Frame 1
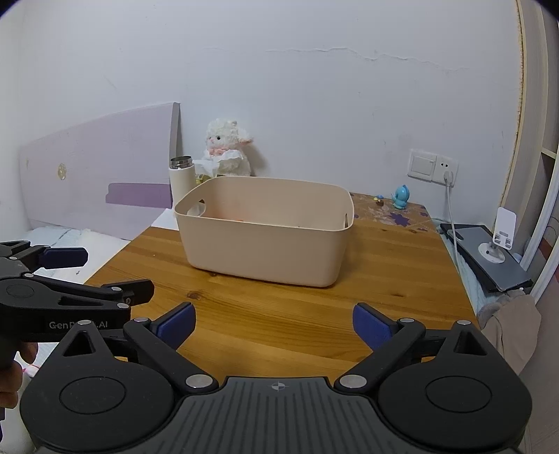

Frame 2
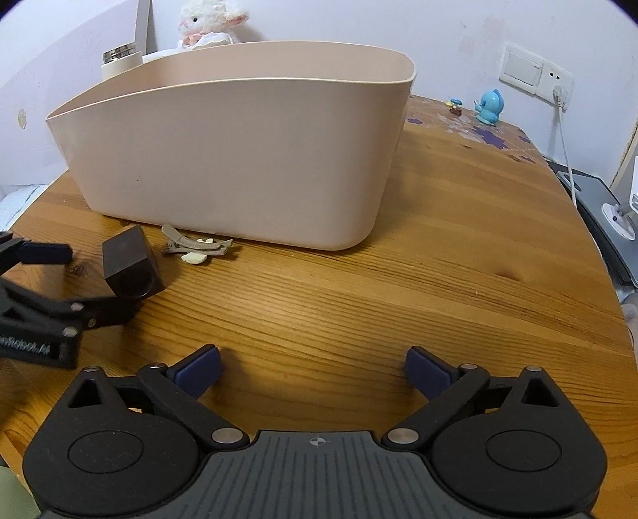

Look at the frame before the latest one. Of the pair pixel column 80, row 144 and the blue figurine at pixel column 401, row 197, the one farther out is pixel column 80, row 144.
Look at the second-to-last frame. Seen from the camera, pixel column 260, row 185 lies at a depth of 55 centimetres.
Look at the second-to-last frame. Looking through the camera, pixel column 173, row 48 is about 68 centimetres away.
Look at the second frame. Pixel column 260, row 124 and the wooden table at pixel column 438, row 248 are 16 centimetres apart.
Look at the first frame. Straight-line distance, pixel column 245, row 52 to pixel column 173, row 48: 28 centimetres.
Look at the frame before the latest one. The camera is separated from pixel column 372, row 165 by 77 centimetres.
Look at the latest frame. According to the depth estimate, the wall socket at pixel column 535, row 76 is 37 centimetres from the camera.
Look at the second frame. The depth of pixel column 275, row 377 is 15 centimetres.
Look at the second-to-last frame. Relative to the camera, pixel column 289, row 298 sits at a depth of 42 centimetres.
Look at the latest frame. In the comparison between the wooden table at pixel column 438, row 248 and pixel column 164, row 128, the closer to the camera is pixel column 164, row 128.
